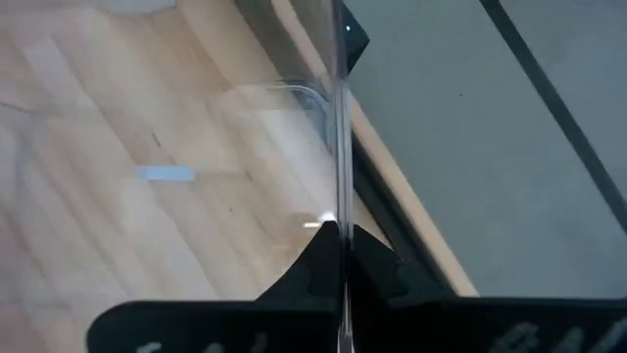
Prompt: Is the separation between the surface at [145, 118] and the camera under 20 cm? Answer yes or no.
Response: No.

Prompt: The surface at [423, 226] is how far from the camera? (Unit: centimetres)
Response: 25.9 cm.

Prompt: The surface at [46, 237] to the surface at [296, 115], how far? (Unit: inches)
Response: 8.2 in.

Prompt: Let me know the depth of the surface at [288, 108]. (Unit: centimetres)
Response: 26.0 cm.

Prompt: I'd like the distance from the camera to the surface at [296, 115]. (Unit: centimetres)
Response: 26.1 cm.

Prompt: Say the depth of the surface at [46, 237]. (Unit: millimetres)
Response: 231 mm.

